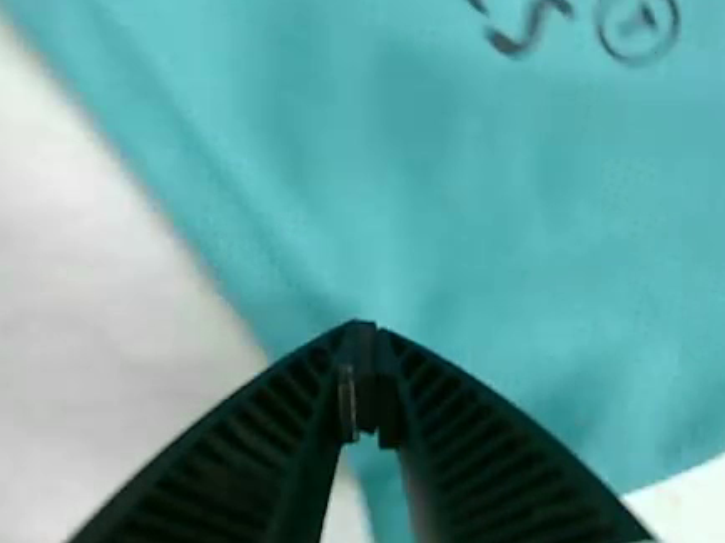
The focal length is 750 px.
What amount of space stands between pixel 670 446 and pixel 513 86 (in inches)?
2.96

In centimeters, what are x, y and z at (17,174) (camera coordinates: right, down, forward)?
(-6.2, -1.8, 14.1)

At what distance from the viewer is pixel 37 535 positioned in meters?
0.175

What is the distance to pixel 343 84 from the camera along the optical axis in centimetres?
12.7

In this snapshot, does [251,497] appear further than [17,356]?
No

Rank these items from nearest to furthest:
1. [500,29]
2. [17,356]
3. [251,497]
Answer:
[251,497], [500,29], [17,356]

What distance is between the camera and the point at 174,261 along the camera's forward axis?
144 millimetres

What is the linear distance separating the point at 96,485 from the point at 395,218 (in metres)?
0.089

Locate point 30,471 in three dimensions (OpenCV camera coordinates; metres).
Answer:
(-0.070, 0.042, 0.168)

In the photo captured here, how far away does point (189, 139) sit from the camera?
0.134m

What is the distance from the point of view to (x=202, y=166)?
136 millimetres

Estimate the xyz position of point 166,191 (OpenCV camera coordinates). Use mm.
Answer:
(-35, -15, 139)

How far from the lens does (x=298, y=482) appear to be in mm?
94

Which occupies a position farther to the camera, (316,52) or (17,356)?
(17,356)

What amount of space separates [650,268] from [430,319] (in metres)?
0.041

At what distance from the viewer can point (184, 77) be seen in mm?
130

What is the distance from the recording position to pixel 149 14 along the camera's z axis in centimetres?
12.6

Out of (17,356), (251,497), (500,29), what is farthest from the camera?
(17,356)

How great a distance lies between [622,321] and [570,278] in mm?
13

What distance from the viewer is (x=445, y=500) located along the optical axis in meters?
0.089

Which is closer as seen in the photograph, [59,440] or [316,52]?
[316,52]

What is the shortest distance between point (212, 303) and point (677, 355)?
0.088 m
